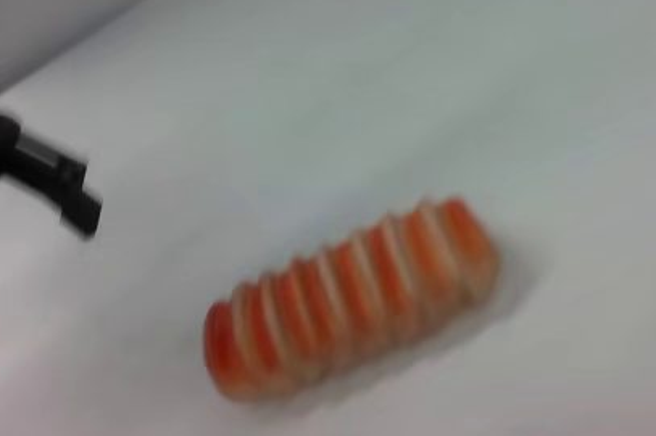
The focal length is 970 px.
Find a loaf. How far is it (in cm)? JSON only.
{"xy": [366, 296], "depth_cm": 49.8}
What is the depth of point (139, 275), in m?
0.663
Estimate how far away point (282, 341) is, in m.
0.499
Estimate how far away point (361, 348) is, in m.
0.506
